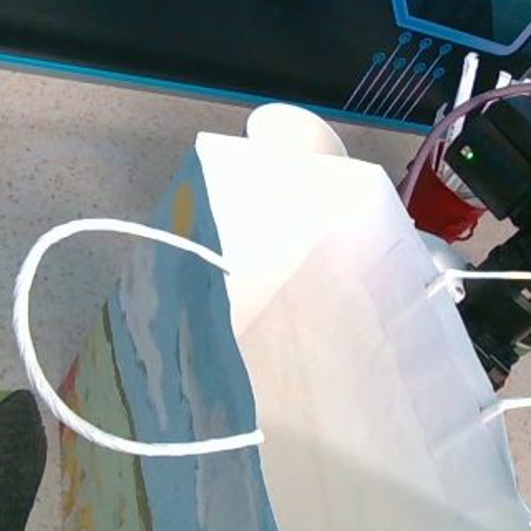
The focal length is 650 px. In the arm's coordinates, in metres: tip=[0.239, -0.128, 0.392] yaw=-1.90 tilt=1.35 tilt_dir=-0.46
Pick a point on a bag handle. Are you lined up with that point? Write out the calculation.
Bag handle: at (450, 277)
Where the gripper would land if lowered vertically: below the image
Gap right in the image ≈ 0.123 m
Gap up in the image ≈ 0.159 m
Image right, in the arm's axes = (cos(yaw), sin(yaw)) = (cos(-1.90), sin(-1.90)) = (-0.323, -0.946)
Image up, in the arm's axes = (-sin(yaw), cos(yaw)) = (0.946, -0.323)
Move = gap right × image right + gap up × image up = 0.123 × (-0.323, -0.946) + 0.159 × (0.946, -0.323) = (0.111, -0.168) m
Target = tip + move = (0.239, -0.128) + (0.111, -0.168) = (0.350, -0.296) m
Distance to move = √(0.111² + (-0.168)²) = 0.201 m
Lined up (within 0.02 m)? 0.201 ≥ 0.02, so no
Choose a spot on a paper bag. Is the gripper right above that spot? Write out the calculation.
Paper bag: at (377, 485)
Where the gripper would land if lowered vertically: below the image
Gap right in the image ≈ 0.142 m
Gap up in the image ≈ 0.100 m
Image right, in the arm's axes = (cos(yaw), sin(yaw)) = (cos(-1.90), sin(-1.90)) = (-0.323, -0.946)
Image up, in the arm's axes = (-sin(yaw), cos(yaw)) = (0.946, -0.323)
Move = gap right × image right + gap up × image up = 0.142 × (-0.323, -0.946) + 0.100 × (0.946, -0.323) = (0.049, -0.167) m
Target = tip + move = (0.239, -0.128) + (0.049, -0.167) = (0.288, -0.295) m
Distance to move = √(0.049² + (-0.167)²) = 0.174 m
Lined up (within 0.02 m)? 0.174 ≥ 0.02, so no
